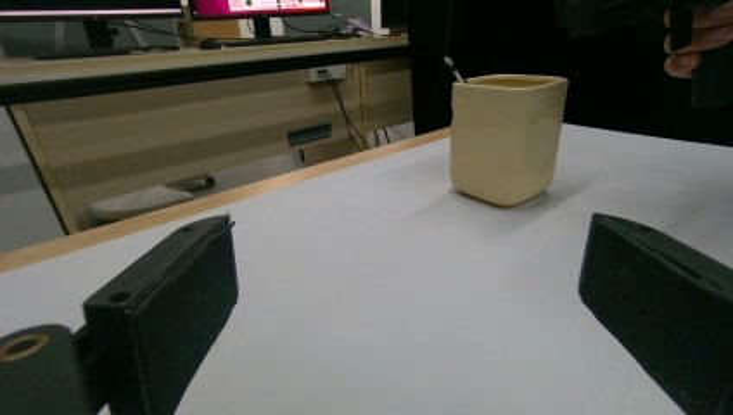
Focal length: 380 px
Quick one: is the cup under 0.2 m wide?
yep
